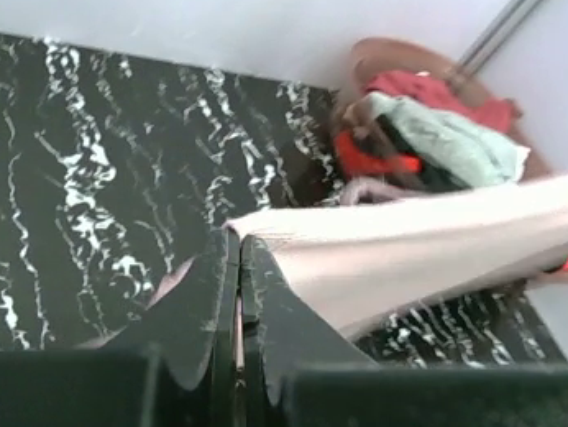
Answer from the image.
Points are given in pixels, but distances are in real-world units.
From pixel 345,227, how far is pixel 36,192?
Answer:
47.0 cm
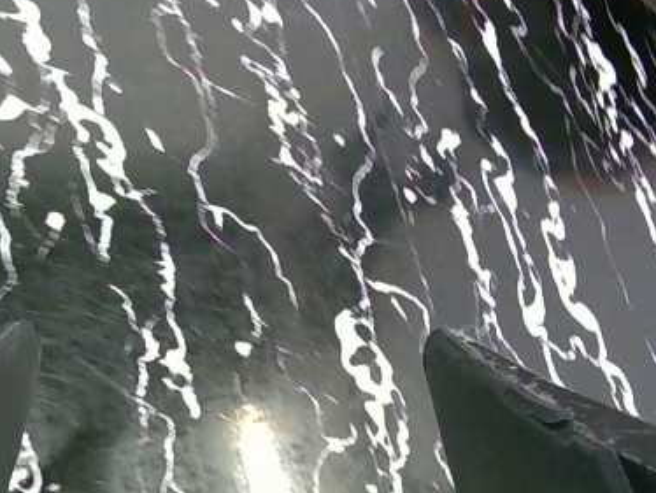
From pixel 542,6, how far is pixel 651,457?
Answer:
49.1 cm
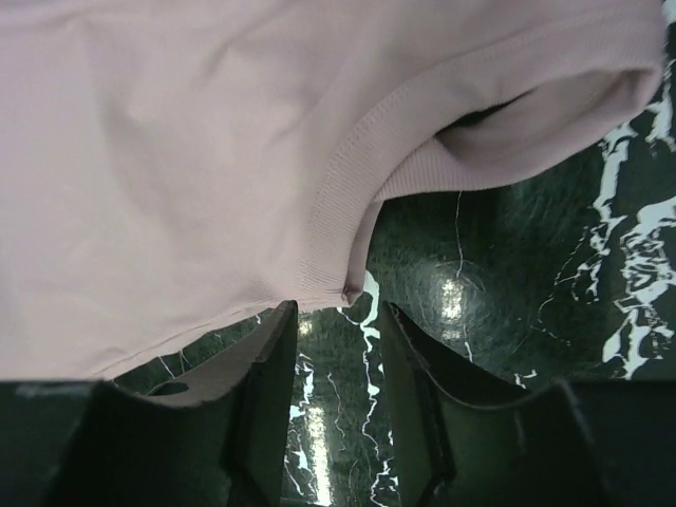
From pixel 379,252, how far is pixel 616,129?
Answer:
11.6 cm
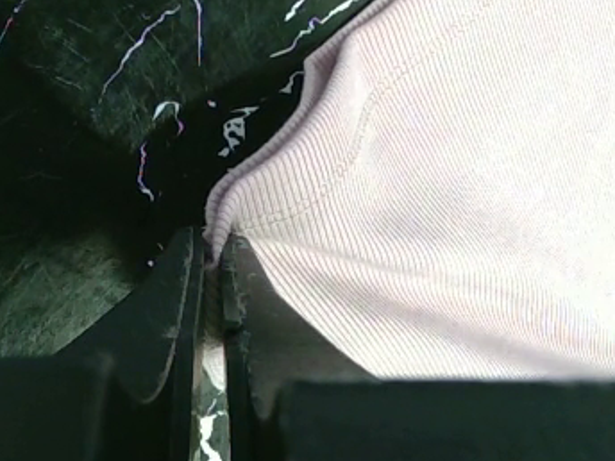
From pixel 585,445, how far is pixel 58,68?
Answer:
12.5 cm
